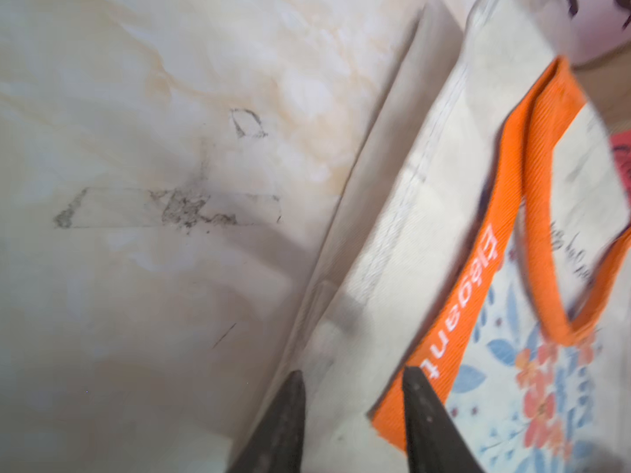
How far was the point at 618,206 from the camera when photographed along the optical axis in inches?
8.61

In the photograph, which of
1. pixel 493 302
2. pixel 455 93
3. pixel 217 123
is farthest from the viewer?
pixel 493 302

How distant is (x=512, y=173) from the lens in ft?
0.518

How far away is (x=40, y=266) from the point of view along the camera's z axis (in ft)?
0.296

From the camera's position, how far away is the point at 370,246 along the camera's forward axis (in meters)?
0.115

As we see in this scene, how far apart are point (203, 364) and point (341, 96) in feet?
0.409

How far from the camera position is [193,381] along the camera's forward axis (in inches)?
4.11

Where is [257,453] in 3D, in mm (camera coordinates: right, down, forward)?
(-12, 44, 69)

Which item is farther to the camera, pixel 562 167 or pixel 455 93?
pixel 562 167

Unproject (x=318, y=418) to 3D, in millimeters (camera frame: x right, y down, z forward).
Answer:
(2, 61, 109)

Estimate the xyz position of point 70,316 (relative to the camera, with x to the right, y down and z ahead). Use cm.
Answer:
(-6.7, 2.1, 9.2)

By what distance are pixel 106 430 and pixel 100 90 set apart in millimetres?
95

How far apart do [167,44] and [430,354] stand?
0.156 meters

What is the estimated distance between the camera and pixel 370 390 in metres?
0.118

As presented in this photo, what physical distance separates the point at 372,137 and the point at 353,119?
0.013 meters

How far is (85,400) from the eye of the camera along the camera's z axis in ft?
0.302

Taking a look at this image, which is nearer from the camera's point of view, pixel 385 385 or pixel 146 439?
pixel 146 439

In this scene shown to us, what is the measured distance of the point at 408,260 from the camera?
0.126 meters

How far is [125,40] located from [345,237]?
104mm

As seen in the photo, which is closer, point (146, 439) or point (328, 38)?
point (146, 439)

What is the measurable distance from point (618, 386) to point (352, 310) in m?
0.365

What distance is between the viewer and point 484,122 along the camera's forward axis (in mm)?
152

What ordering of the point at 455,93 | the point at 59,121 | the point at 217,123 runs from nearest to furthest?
the point at 59,121
the point at 217,123
the point at 455,93
